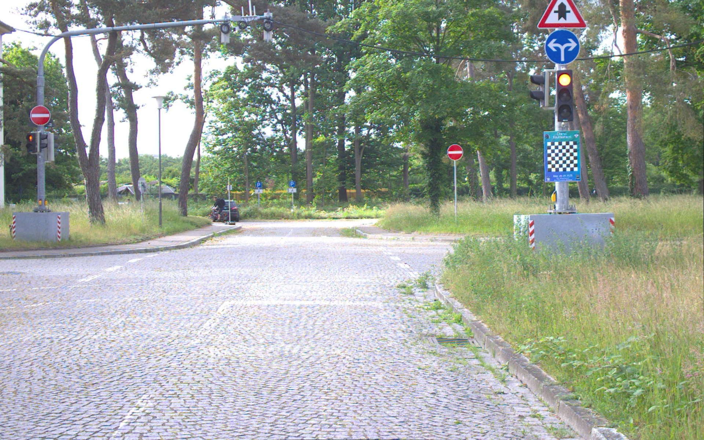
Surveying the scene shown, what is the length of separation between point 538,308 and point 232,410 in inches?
186

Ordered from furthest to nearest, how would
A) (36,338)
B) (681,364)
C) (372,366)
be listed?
(36,338) > (372,366) > (681,364)

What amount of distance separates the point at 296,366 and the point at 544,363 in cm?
219

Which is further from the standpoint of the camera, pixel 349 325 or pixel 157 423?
pixel 349 325

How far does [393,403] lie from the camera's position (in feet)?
30.8

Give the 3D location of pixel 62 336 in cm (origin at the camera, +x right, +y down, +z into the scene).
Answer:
(-326, 136, 1428)

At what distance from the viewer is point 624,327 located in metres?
9.99

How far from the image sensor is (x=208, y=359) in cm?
1154

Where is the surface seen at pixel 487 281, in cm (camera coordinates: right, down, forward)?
(196, 93, 1780)

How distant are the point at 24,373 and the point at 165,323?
405cm

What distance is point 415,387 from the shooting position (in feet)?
33.5

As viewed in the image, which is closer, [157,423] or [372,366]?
[157,423]

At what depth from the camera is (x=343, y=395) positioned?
9619mm

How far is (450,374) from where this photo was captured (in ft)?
36.3

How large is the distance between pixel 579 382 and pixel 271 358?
3.07 meters

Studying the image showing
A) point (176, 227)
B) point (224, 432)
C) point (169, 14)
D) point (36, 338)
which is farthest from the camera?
point (176, 227)

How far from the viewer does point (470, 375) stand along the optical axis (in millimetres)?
11265

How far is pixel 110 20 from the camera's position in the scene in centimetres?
3897

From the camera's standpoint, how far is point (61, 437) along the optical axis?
7.80m

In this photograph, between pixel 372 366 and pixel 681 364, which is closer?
pixel 681 364

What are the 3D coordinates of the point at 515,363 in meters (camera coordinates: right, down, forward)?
(1.58, 1.40, 11.95)

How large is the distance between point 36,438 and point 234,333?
580cm

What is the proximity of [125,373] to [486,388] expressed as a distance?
3.06 meters
